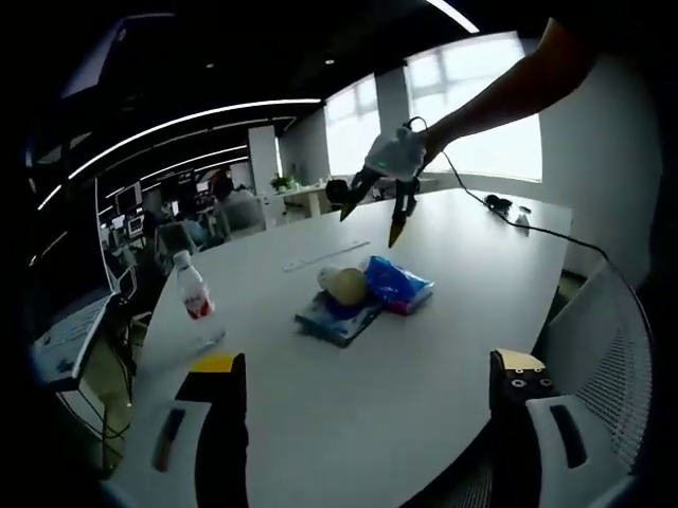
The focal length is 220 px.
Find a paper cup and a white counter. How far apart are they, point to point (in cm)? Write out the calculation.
Paper cup: at (344, 283), depth ≈ 38.8 cm
White counter: at (466, 318), depth ≈ 34.9 cm
Gap across the image ≈ 21.9 cm
Depth gap = 38.8 − 34.9 = 3.9 cm
Total distance = √(gap across the image² + depth gap²) = √(21.9² + 3.9²) = 22.2 cm
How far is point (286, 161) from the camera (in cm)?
599.2
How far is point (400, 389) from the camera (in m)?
0.243
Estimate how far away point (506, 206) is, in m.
0.974
